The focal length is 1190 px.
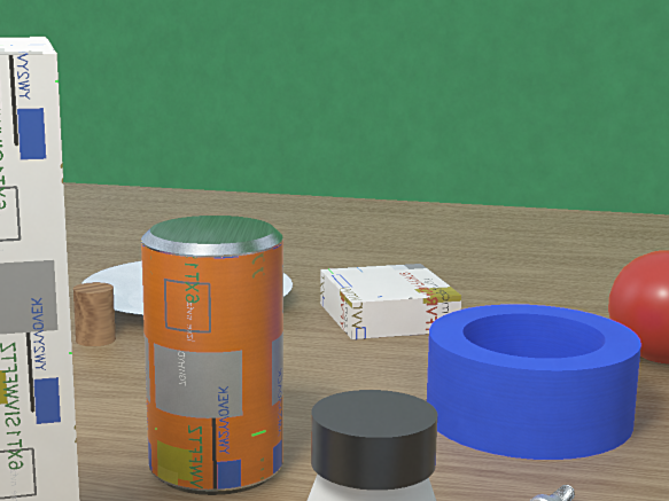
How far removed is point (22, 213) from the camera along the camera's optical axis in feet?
1.23

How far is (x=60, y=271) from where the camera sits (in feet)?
1.25

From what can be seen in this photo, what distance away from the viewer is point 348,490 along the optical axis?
275 millimetres

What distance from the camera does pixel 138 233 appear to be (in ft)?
3.48

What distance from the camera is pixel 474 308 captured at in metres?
0.69

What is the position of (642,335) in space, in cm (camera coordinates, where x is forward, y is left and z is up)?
(72.1, -18.5, -5.1)

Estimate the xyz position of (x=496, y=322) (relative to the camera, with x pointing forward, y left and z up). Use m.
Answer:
(0.679, -0.092, -0.041)

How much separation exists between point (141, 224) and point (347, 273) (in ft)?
1.05

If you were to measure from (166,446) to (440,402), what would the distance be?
0.507 ft

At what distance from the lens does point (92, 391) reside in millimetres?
684

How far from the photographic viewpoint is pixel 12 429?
391 mm

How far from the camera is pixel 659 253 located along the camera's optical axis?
29.04 inches

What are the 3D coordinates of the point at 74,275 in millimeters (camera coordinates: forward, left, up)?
(922, 203, -20)

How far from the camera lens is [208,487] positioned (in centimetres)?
55.2
